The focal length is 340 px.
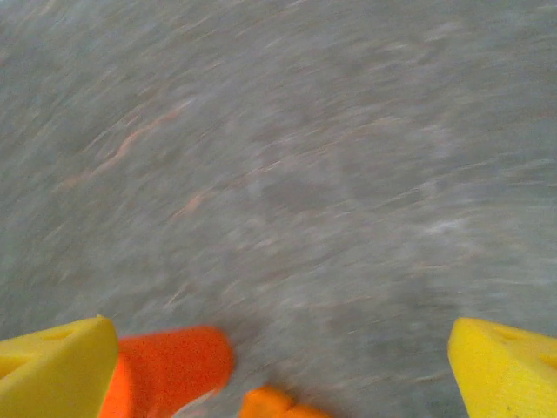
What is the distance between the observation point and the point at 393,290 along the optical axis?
0.233 metres

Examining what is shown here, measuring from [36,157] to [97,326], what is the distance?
0.406 metres

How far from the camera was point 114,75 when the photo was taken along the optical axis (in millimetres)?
386

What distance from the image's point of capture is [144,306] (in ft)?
0.980

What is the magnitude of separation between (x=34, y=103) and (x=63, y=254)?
21.6cm

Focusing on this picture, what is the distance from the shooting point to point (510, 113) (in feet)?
0.768

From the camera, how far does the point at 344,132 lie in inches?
10.76

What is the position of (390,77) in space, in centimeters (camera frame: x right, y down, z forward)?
(8.7, -10.2, 27.1)

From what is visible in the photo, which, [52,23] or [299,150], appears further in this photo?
[52,23]

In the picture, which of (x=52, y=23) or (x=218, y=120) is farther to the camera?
(x=52, y=23)

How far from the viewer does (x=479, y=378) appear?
0.267 feet

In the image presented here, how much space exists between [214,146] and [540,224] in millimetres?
256

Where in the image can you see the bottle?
(170, 366)

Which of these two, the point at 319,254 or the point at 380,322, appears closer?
the point at 380,322

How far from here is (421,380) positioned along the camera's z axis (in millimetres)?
215

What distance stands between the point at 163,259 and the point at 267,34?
232mm

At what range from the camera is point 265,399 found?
8.96 inches

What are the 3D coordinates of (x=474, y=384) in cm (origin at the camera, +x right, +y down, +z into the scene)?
(4.8, 4.4, 8.3)
